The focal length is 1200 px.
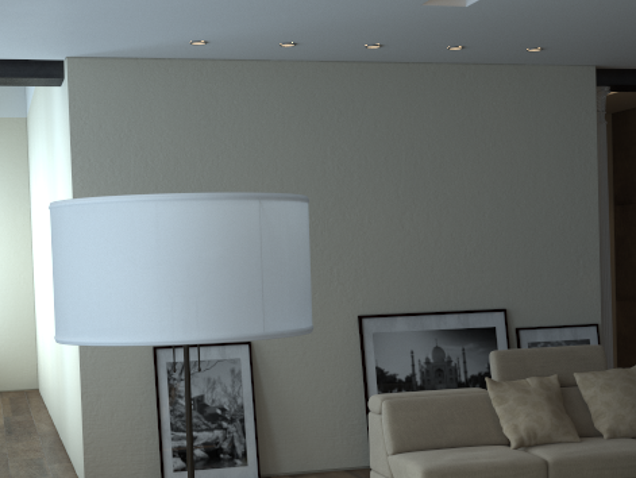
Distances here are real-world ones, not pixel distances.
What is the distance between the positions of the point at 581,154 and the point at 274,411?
3.11 m

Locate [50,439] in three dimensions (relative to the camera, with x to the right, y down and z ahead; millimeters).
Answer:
(-2438, 1829, 10870)

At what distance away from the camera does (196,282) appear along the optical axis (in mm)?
2932

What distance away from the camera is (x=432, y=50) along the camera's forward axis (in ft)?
27.9

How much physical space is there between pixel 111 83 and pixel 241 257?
5.65m

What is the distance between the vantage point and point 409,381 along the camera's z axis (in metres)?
8.79

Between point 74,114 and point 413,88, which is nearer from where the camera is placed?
point 74,114

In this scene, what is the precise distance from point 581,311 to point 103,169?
3.81 metres

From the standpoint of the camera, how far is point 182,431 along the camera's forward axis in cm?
832

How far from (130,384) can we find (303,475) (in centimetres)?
141

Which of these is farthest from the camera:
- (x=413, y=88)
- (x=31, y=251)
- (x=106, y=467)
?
(x=31, y=251)

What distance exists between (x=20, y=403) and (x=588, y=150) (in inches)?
303

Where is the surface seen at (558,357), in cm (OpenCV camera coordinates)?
(154, 76, 761)

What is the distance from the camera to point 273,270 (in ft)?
9.97

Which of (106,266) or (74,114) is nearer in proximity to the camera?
(106,266)

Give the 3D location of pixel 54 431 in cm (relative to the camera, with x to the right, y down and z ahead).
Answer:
(-252, 184, 1141)

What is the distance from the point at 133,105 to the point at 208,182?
74cm

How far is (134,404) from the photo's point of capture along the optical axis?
835 centimetres

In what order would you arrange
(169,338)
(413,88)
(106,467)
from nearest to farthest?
(169,338) → (106,467) → (413,88)

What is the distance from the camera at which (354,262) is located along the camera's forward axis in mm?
8806

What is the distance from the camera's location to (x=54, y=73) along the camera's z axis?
856cm

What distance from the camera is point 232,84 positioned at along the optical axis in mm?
8605

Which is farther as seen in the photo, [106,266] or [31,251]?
[31,251]
